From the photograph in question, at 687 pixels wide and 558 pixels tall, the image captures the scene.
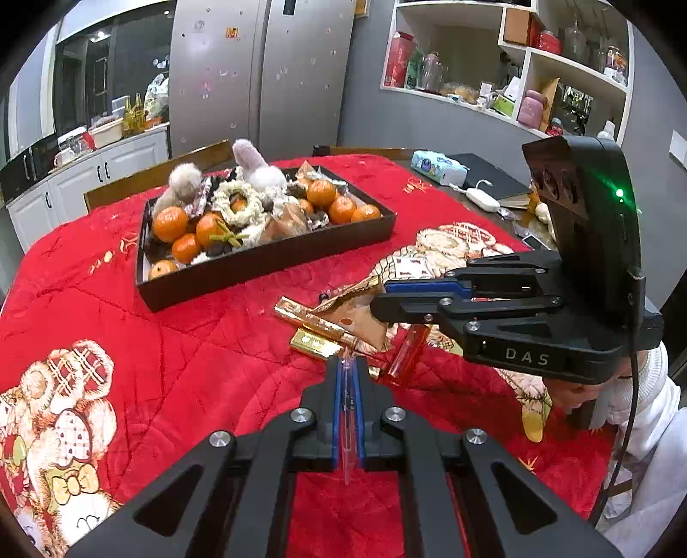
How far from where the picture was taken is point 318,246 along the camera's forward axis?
29.1cm

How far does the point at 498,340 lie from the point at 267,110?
1.363m

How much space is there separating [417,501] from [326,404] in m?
0.048

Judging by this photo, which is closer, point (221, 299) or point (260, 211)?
point (221, 299)

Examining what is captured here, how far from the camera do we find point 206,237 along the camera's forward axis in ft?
0.797

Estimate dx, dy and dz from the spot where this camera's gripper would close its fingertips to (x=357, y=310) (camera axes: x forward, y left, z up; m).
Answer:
(0.045, -0.009, 0.024)

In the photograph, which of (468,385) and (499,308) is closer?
(499,308)

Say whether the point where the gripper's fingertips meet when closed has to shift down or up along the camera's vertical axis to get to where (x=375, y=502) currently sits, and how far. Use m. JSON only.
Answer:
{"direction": "down", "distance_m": 0.102}

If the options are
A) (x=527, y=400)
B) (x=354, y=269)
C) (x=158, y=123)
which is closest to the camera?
(x=527, y=400)

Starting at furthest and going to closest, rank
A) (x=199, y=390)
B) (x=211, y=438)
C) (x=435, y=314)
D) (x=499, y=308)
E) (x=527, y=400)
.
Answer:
(x=527, y=400) → (x=199, y=390) → (x=435, y=314) → (x=499, y=308) → (x=211, y=438)

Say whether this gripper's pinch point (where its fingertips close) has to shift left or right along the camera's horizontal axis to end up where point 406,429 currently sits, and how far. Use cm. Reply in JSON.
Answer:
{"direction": "right", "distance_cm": 1.9}

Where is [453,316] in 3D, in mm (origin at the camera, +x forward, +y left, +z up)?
(126, -55, -11)

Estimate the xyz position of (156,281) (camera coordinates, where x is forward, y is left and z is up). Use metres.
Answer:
(0.198, 0.173, 0.012)

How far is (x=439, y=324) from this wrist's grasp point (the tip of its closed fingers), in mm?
56

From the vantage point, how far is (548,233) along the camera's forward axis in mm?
553

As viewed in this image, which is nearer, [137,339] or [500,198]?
[137,339]

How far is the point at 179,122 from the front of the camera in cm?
81.4

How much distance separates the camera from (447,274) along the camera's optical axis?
6.52 inches

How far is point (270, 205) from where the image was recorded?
31.1 cm

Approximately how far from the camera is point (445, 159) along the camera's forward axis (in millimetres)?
615

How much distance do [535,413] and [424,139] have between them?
109.3 centimetres

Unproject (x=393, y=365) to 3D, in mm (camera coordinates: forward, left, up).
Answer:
(207, -39, -58)

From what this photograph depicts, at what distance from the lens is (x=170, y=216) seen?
0.235m

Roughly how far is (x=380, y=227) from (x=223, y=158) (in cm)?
66.6

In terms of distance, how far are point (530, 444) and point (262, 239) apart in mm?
327

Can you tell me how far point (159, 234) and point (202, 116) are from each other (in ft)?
3.501

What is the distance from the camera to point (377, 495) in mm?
136
